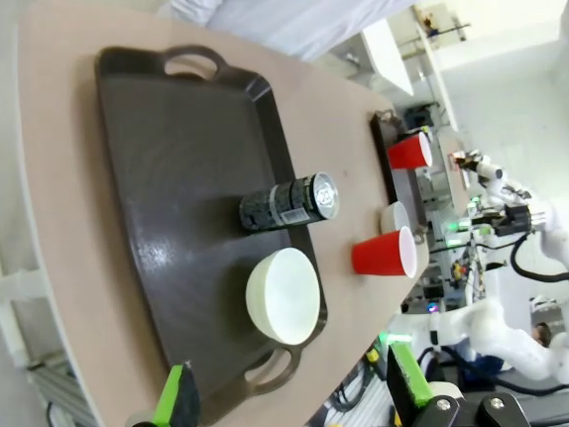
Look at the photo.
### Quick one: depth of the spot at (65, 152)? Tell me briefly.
Somewhere near 27.0 cm.

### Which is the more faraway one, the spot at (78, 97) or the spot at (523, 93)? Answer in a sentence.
The spot at (523, 93) is further away.

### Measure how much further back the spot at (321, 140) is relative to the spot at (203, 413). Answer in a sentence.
Depth difference is 36.5 cm.

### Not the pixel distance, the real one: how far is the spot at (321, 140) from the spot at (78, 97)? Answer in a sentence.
I get 47.6 cm.

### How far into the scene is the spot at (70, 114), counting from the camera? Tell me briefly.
27.9 cm or so.

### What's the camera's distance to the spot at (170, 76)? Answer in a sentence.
That's 37.8 cm.

